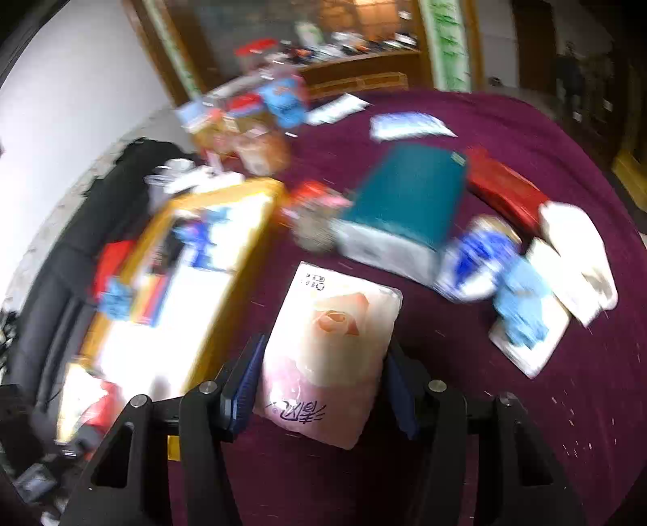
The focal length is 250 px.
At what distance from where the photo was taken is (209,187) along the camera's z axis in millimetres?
431

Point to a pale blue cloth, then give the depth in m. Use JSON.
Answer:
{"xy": [522, 308], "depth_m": 0.113}

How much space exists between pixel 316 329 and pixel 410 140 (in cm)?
36.7

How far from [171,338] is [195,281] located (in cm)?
7.7

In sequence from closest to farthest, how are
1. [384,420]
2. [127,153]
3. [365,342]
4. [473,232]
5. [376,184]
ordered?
[365,342] → [384,420] → [473,232] → [376,184] → [127,153]

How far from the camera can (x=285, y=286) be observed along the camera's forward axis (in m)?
0.24

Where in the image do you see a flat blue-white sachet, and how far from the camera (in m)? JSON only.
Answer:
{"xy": [409, 124], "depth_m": 0.359}

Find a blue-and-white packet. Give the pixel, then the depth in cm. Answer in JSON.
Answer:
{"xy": [481, 255], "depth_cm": 15.9}

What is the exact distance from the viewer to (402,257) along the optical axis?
0.591 ft

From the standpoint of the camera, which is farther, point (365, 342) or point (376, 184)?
point (376, 184)

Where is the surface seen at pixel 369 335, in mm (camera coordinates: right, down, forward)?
(19, 26, 99)

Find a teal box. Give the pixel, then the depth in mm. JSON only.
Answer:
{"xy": [409, 190], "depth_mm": 192}

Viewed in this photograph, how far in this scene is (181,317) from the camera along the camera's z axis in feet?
0.82

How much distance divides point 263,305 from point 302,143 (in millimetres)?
345

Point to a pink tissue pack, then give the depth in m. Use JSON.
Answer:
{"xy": [330, 348], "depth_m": 0.096}

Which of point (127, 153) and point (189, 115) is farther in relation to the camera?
point (127, 153)

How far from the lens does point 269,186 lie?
0.28 meters

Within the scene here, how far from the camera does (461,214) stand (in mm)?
229

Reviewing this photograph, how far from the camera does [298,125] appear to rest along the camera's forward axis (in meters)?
0.47

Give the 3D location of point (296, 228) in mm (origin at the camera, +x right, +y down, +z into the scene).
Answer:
(-25, -41, 229)

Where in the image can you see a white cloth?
(574, 231)

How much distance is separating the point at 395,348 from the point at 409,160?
0.20 metres

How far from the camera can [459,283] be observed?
0.16m
